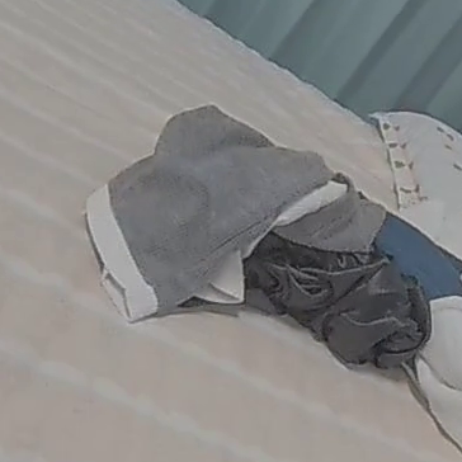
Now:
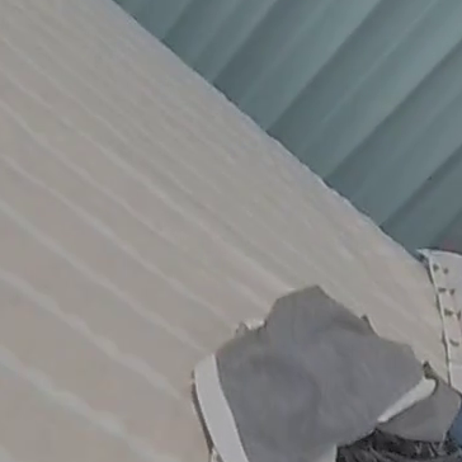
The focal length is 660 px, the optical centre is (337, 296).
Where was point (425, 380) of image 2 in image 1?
[334, 183]
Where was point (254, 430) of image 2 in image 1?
[147, 246]
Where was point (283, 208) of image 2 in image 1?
[209, 74]
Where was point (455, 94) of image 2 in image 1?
out of view
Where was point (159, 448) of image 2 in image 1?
[41, 269]
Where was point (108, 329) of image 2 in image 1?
out of view
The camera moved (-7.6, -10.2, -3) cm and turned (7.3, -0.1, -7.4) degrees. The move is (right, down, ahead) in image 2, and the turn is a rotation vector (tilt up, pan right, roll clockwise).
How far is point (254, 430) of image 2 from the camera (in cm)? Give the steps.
Match in image 1: (147, 246)
Lens distortion: too large to triangulate
Depth ≈ 52.1 cm
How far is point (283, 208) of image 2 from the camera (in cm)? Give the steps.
Match in image 1: (209, 74)
Lens distortion: too large to triangulate
Depth ≈ 108.2 cm
